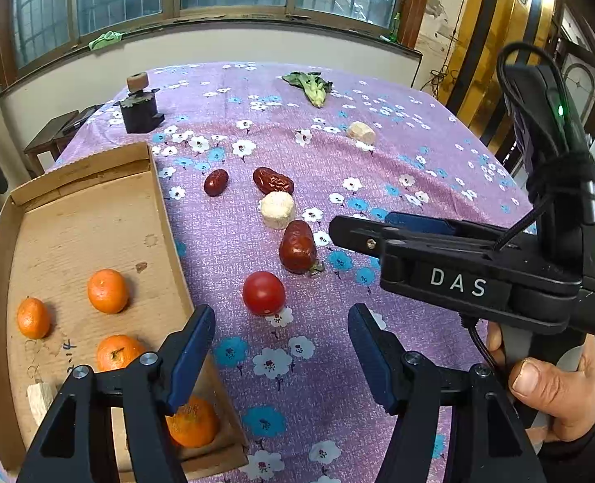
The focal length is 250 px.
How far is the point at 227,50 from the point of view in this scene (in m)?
0.962

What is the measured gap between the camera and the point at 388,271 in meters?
0.089

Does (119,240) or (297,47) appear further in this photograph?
(297,47)

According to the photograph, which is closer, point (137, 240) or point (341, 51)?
point (137, 240)

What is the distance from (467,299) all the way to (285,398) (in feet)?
0.425

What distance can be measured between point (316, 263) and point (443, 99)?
1640 millimetres

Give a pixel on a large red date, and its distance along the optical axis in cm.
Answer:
(298,246), 18.9 cm

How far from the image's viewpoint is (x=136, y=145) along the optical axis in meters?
0.222

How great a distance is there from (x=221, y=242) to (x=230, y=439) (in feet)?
0.515

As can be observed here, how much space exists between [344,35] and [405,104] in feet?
2.758

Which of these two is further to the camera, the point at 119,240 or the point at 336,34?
the point at 336,34

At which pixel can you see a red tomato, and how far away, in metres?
[264, 293], 0.165 metres

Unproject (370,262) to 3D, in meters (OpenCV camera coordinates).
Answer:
(0.067, 0.019, 0.224)

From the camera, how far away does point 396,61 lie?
1095 mm

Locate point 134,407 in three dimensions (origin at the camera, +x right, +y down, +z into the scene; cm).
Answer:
(-4.4, 4.6, 4.7)

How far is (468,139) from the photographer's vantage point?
489 millimetres

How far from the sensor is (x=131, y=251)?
0.184m

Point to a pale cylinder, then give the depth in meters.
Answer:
(361,132), 0.324 meters

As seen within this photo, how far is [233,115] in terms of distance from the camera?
35.2cm

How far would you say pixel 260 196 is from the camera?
252mm

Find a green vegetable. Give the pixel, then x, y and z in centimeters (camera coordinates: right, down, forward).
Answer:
[312, 86], at (3.3, -30.1, 42.7)

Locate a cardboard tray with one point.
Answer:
(158, 203)

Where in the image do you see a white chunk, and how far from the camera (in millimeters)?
(278,210), 214 millimeters
